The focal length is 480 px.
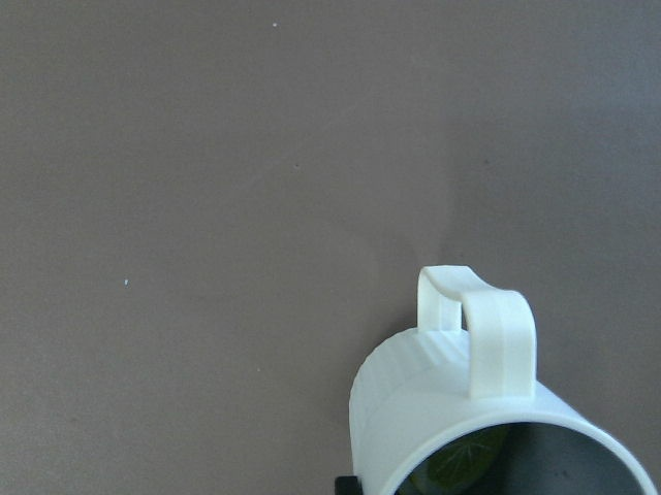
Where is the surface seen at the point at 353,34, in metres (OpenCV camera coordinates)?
(0.010, -0.093, 0.207)

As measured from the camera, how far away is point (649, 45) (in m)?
0.213

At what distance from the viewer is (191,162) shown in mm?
210

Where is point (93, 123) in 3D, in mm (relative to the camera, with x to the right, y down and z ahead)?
(-102, -55, 206)

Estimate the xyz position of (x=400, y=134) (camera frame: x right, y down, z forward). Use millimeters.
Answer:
(31, -51, 213)

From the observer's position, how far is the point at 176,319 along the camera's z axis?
0.716 ft

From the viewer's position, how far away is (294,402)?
0.739 feet

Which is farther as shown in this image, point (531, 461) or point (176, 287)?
point (176, 287)

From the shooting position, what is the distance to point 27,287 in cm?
21.3

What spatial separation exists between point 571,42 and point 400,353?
15.6 cm

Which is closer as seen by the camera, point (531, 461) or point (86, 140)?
point (531, 461)

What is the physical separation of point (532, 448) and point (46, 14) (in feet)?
0.850

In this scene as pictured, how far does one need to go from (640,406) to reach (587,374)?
3.3 centimetres

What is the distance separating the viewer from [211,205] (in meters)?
0.213

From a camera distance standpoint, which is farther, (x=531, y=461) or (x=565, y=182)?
(x=565, y=182)

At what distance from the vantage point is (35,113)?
205 millimetres

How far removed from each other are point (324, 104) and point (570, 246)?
13.0cm

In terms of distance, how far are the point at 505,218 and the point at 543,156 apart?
0.106ft

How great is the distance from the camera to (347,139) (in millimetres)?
212

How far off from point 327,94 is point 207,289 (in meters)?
0.102

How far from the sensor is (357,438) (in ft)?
0.571
